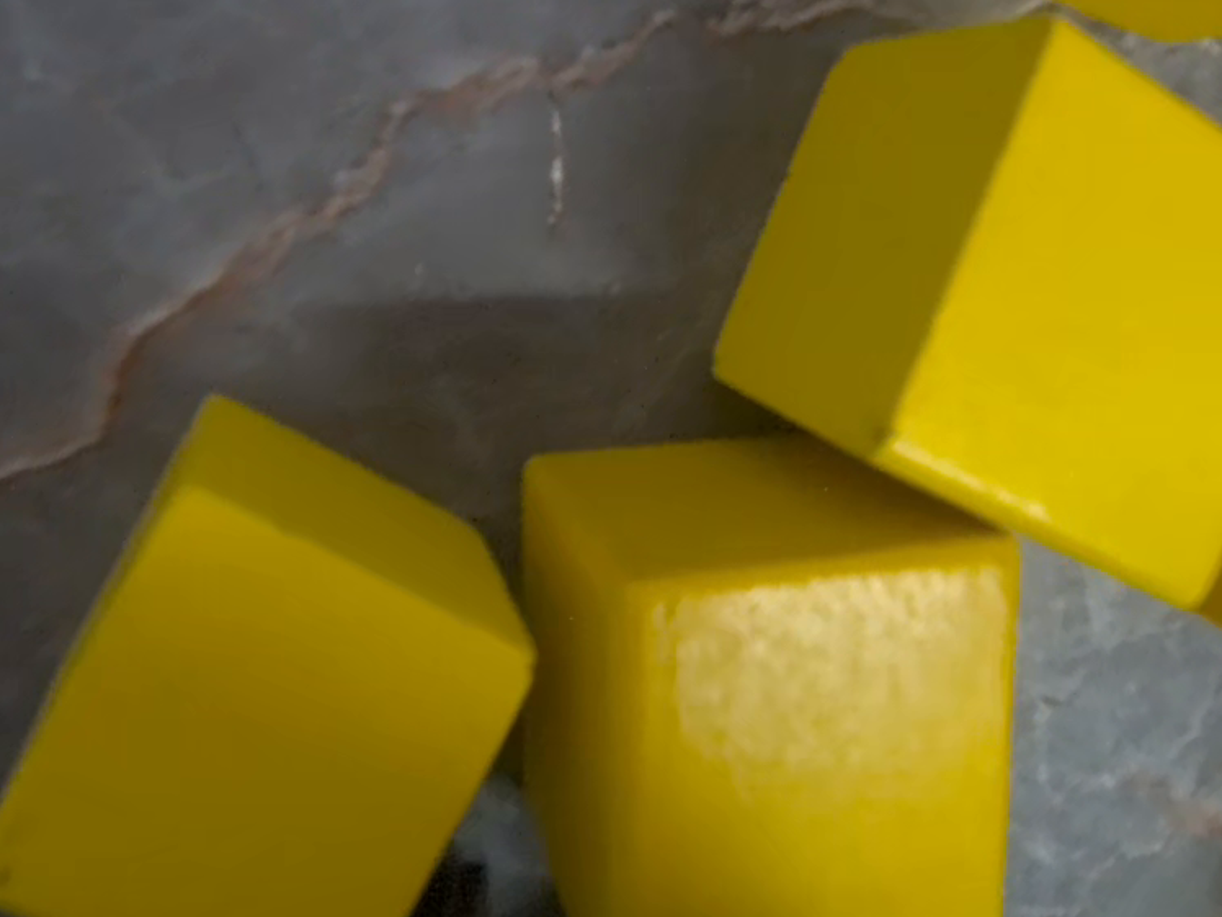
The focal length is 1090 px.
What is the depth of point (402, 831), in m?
0.067
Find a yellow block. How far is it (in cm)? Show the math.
Pixel: (298, 670)
Opposite edges: (80, 636), (453, 830)
Apparent size = sqrt((453 - 80)^2 + (830 - 636)^2) = 420 px
Real size: about 2.5 cm
Distance from the camera = focal length * real size / apparent size = 1090 * 2.5 / 420 = 6.5 cm
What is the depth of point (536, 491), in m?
0.087
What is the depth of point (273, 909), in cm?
6.5
